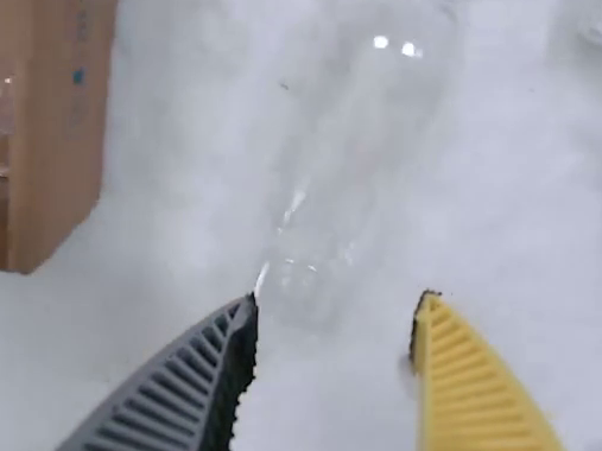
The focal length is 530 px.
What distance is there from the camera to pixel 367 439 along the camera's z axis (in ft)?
0.734

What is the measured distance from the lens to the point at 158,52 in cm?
16.4

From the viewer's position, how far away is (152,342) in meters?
0.206

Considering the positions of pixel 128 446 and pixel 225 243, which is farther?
pixel 225 243

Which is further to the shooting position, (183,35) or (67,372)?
(67,372)

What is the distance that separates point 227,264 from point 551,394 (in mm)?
139

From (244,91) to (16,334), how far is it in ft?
0.423

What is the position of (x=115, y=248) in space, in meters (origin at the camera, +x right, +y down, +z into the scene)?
(-0.066, 0.008, 0.190)

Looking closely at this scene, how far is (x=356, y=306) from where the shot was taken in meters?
0.198

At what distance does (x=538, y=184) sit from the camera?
0.588 feet

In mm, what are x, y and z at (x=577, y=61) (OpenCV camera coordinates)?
(84, -50, 164)

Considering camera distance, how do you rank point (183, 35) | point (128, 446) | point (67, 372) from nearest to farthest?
point (128, 446) → point (183, 35) → point (67, 372)

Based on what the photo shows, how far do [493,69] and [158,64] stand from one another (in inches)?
4.03

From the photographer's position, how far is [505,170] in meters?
0.177

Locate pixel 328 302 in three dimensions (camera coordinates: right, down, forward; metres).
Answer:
(0.010, 0.028, 0.197)

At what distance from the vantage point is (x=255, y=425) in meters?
0.222

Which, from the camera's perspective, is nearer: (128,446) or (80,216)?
(128,446)

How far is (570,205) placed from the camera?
18.2cm

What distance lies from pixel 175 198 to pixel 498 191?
10.9cm

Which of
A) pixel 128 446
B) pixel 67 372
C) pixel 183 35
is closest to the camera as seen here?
pixel 128 446

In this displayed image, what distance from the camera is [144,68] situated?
0.544 feet

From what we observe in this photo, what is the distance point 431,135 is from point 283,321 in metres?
0.086

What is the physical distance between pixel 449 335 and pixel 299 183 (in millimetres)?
82
